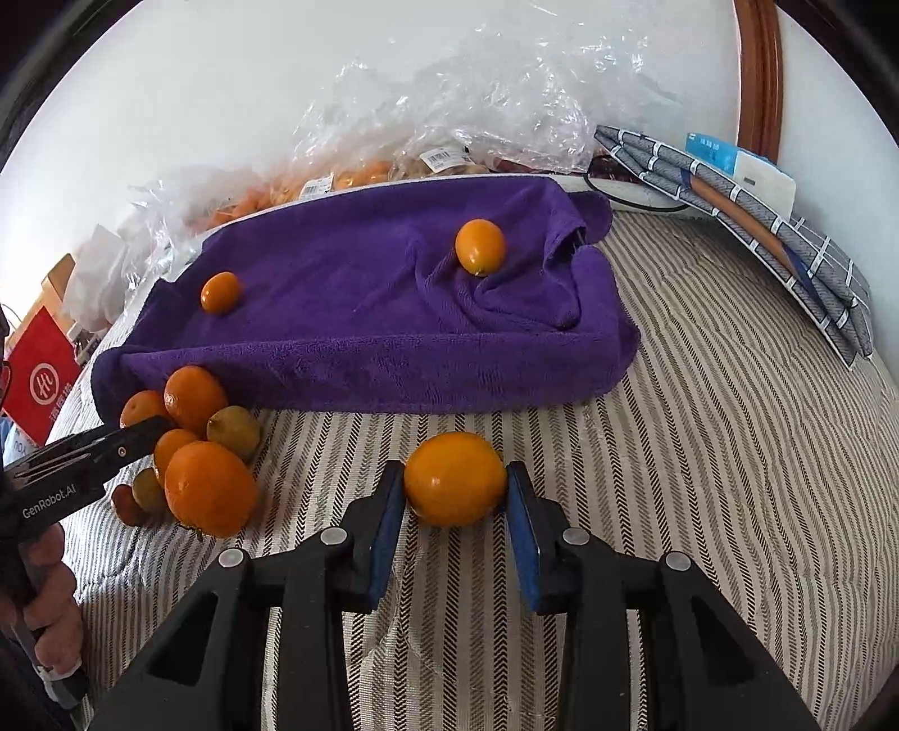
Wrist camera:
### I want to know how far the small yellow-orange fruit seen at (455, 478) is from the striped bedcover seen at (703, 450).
4.3 in

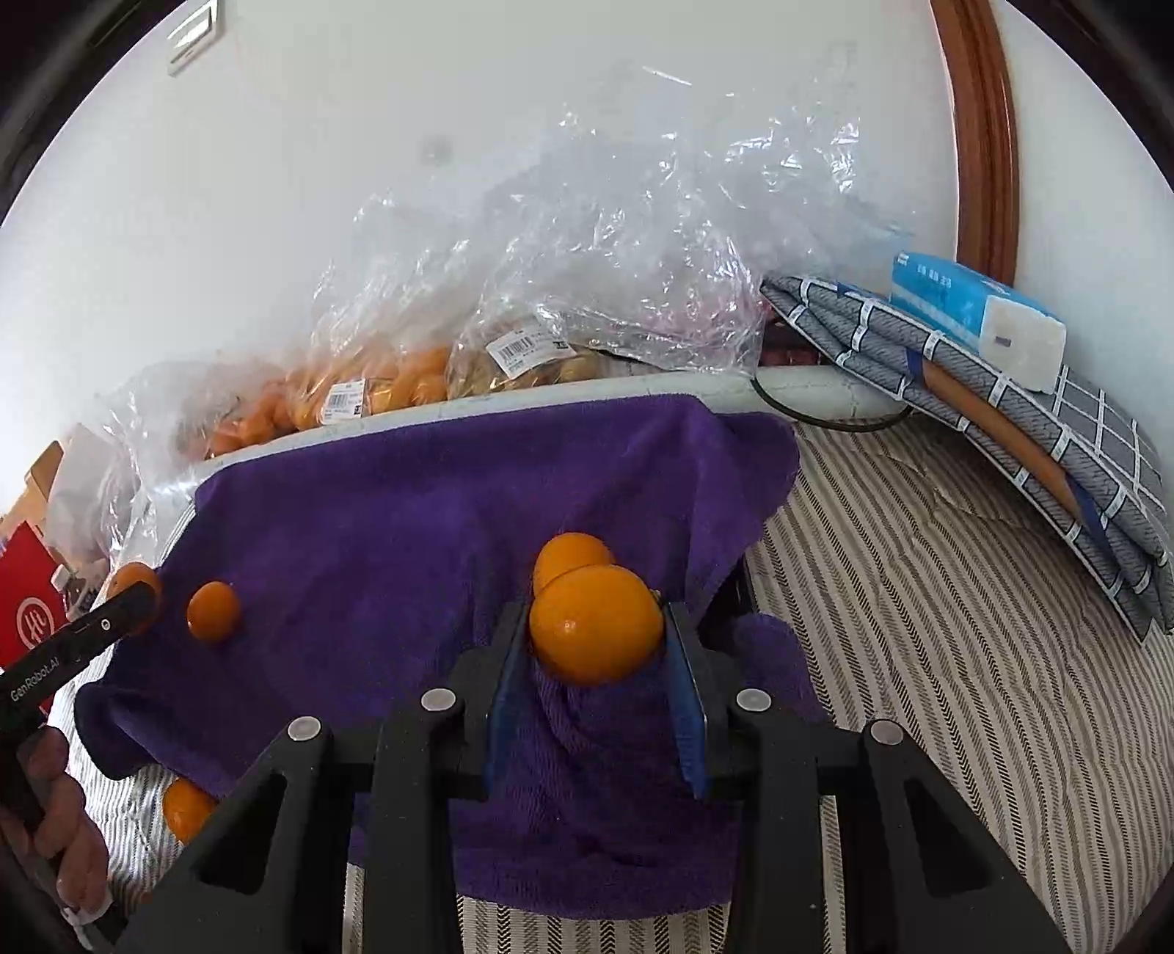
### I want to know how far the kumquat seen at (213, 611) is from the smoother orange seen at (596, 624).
8.2 in

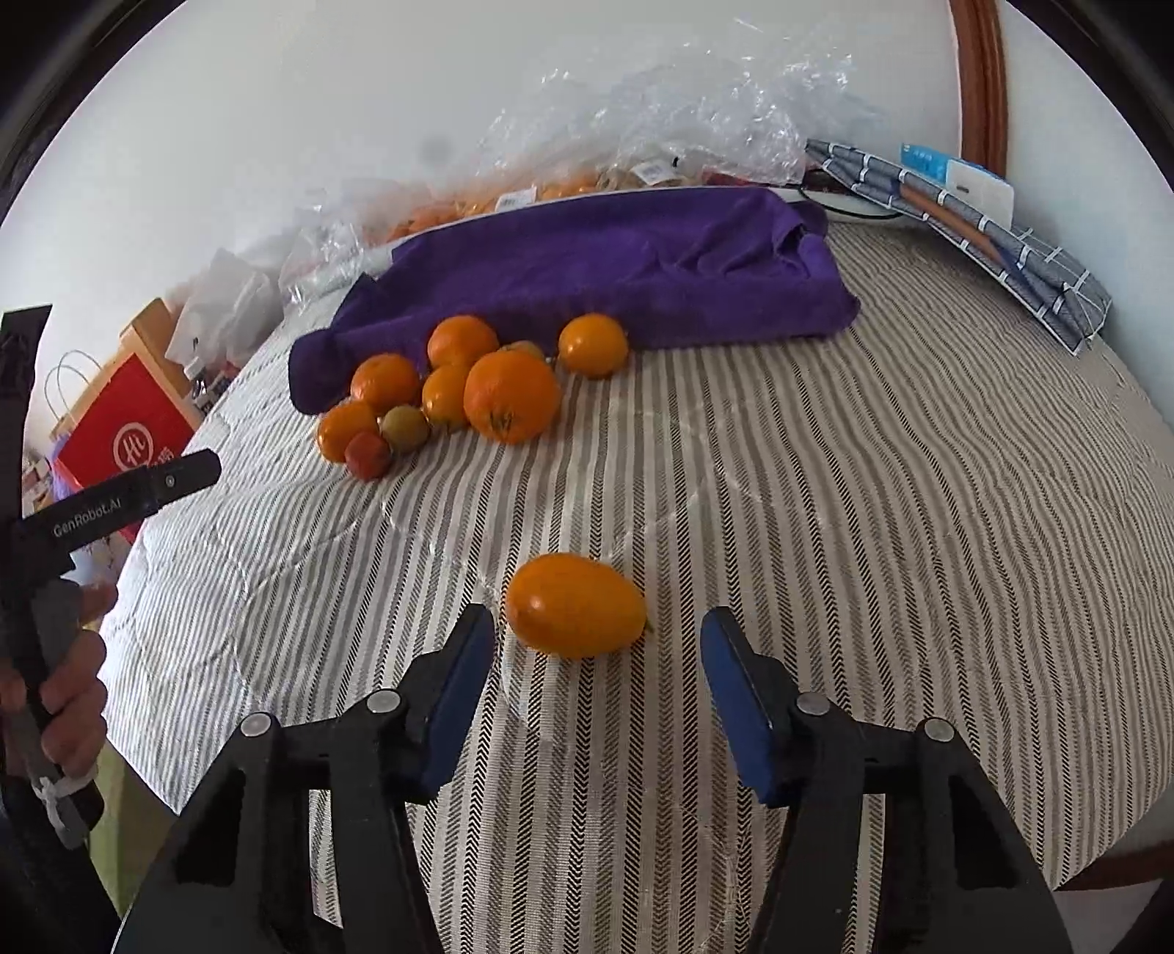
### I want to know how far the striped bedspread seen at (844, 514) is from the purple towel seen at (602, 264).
9.8 in

